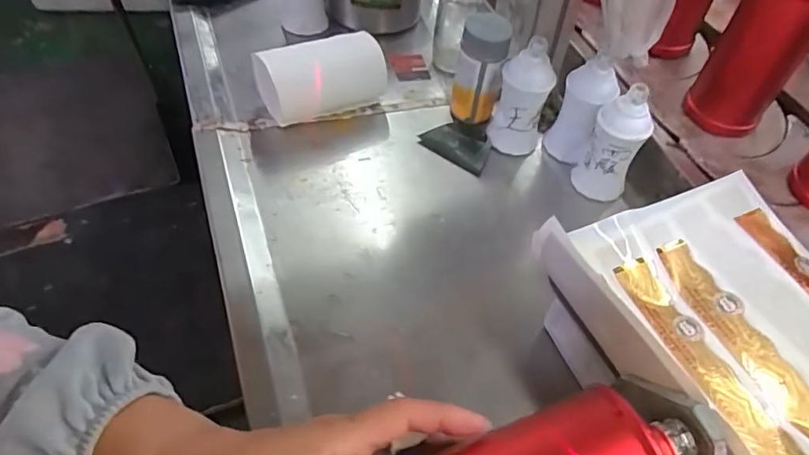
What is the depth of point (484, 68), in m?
0.54
